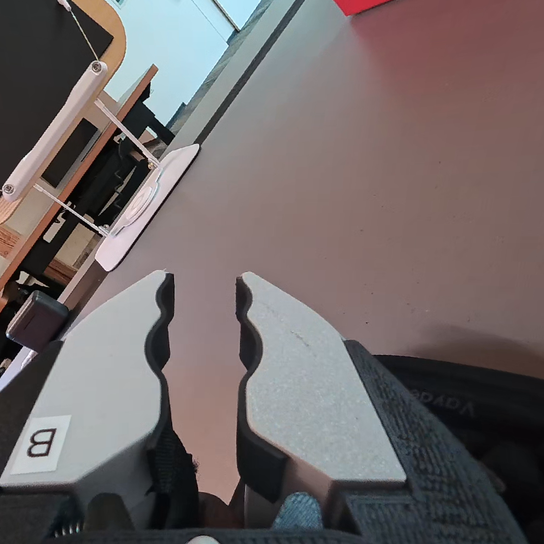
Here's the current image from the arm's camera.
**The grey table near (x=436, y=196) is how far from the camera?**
~199 mm

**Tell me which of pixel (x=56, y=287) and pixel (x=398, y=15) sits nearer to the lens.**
pixel (x=398, y=15)

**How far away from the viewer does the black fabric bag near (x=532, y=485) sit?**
~96 mm

